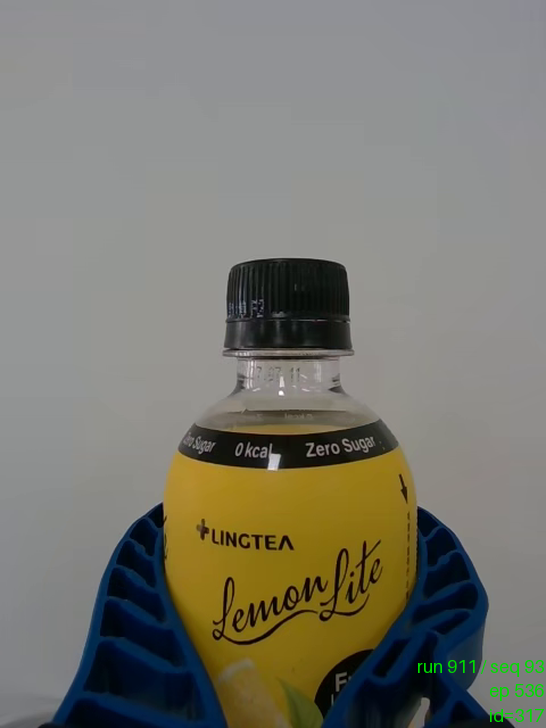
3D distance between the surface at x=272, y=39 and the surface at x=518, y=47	0.128 m.
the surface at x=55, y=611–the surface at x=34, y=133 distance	0.295 m.
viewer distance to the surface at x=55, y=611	0.287 m.
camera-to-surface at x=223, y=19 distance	0.243 m.
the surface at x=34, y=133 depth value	0.254 m.
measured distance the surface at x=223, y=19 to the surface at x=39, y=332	0.204 m.
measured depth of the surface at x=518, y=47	0.229 m.
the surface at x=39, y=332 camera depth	0.259 m.
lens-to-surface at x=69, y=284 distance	0.254 m.
